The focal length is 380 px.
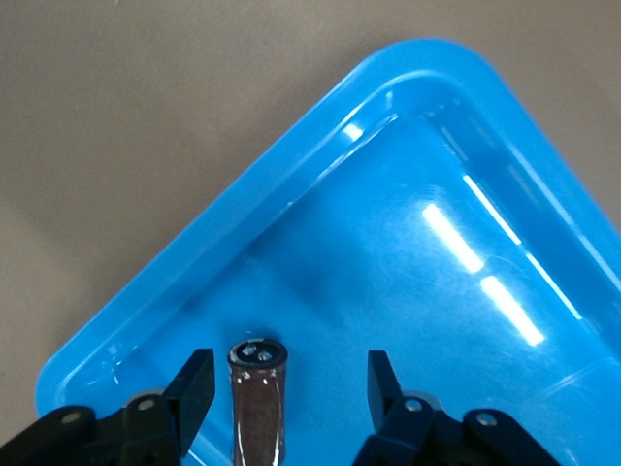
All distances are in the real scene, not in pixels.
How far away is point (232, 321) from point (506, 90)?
16.0 centimetres

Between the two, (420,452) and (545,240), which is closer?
(420,452)

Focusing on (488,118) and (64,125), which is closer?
(488,118)

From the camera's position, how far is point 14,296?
201 mm

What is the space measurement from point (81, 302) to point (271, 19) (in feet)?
0.561

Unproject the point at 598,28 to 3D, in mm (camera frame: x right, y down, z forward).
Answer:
(120, -88, 158)

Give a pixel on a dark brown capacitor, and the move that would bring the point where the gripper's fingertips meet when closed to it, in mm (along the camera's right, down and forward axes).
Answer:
(257, 413), offset (-15, 18, 7)

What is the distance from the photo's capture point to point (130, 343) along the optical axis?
0.185 metres

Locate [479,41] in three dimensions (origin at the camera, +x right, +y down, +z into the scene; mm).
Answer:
(72, -85, 161)

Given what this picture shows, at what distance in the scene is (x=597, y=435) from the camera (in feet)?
0.648

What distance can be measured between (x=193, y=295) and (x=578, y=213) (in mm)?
176

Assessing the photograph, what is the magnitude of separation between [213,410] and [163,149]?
141 millimetres

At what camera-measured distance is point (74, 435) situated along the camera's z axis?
0.098 meters

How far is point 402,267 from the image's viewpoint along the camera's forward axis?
183 millimetres

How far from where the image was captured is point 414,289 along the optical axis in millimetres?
185

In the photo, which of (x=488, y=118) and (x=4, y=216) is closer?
(x=488, y=118)

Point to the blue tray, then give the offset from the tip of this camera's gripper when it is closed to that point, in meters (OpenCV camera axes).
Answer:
(408, 273), offset (0.056, -0.045, 0.019)

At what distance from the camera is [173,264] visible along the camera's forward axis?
0.154 metres

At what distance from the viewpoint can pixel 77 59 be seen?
17.2 cm
